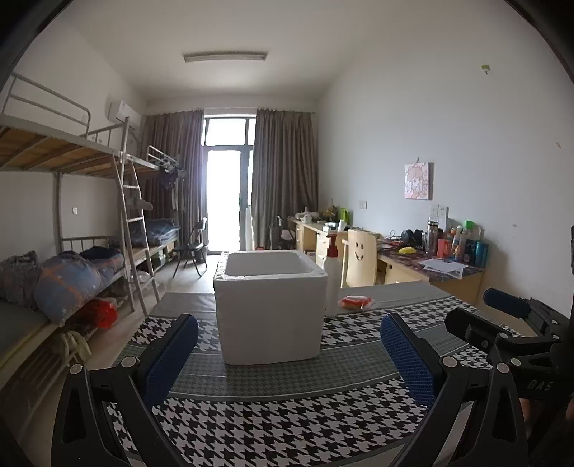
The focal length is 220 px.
[request] How far into the scene is the houndstooth tablecloth at (287, 424), counting from the camera? A rough figure will do.
[reply] Close to 0.2 meters.
[request] What's the distance from my viewpoint to point (418, 84)? A rough figure will do.
[reply] 1.2 meters from the camera.
[request] Could you work out the distance between the houndstooth tablecloth at (287, 424) and point (432, 264)? A rough figure will do.
[reply] ~1.1 meters
[request] What's the z-distance of point (432, 264) from the camera? A rough figure will do.
[reply] 1.0 meters from the camera.
[request] Which sits in front relative to the camera, point (175, 284) or point (147, 249)?
[reply] Point (147, 249) is closest.
